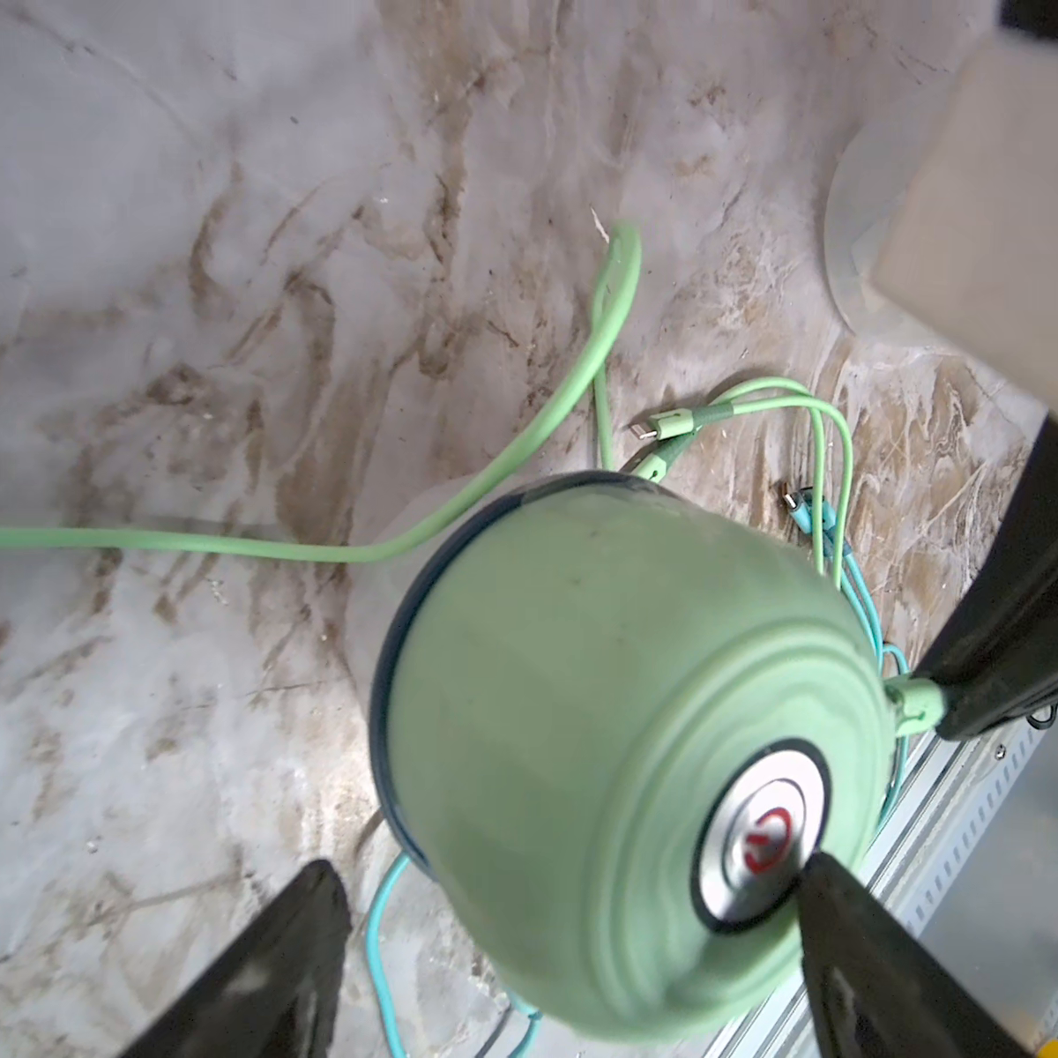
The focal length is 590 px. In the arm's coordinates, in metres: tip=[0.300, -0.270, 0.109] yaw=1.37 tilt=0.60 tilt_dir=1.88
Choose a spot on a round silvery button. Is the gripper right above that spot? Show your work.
Round silvery button: pixel (755, 826)
Going straight down, the gripper lands at: (571, 885)
Gap right in the image ≈ 0.017 m
Gap up in the image ≈ 0.017 m
Image right, in the arm's axes = (cos(yaw), sin(yaw)) = (cos(1.37), sin(1.37)) = (0.199, 0.980)
Image up, in the arm's axes = (-sin(yaw), cos(yaw)) = (-0.980, 0.199)
Move = gap right × image right + gap up × image up = 0.017 × (0.199, 0.980) + 0.017 × (-0.980, 0.199) = (-0.013, 0.020) m
New position = tip + move = (0.300, -0.270) + (-0.013, 0.020) = (0.287, -0.250) m
Length of the move = √((-0.013)² + 0.020²) = 0.024 m
Lined up (within 0.02 m)? 0.024 ≥ 0.02, so no
